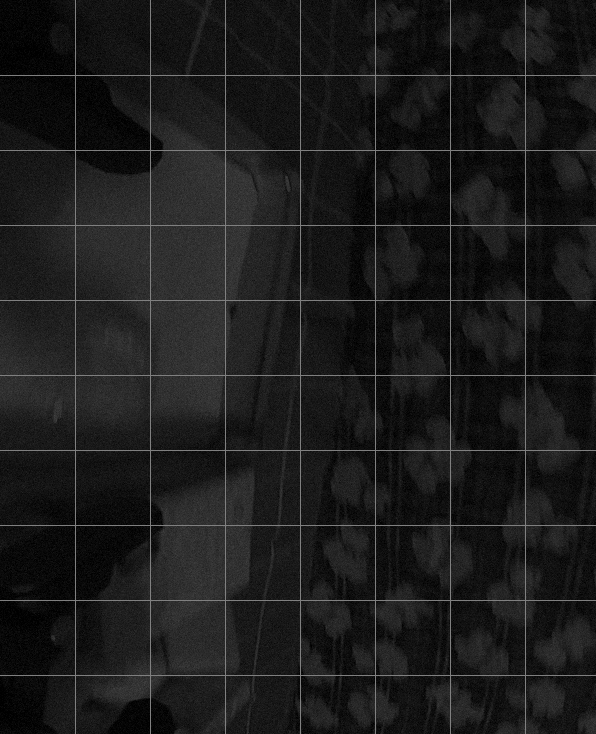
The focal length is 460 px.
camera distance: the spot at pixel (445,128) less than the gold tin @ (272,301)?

no

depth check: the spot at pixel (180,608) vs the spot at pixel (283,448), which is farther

spot at pixel (283,448)

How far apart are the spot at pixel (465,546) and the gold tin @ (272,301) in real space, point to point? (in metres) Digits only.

0.325

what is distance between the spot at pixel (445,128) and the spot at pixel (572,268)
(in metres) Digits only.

0.193

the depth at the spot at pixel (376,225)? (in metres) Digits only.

0.463

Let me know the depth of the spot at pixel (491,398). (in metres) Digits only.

0.404

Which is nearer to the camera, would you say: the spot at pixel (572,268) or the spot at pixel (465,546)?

spot at pixel (572,268)

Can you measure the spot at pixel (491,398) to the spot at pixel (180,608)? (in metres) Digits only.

0.321

